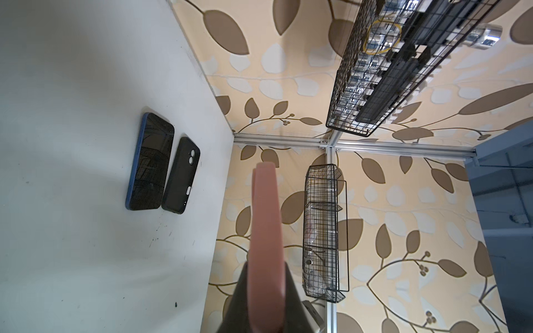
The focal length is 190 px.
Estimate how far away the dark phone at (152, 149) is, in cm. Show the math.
Actual size ~ 14.8 cm
Edge pixels: (142, 209), (159, 117)
Size in the image = sqrt((159 - 142)**2 + (209 - 117)**2) = 94 px
Distance = focal length * actual size / size in the image = 190 * 14.8 / 94 = 29.9 cm
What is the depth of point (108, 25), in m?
0.23
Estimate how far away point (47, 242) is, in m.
0.19
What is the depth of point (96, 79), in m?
0.23
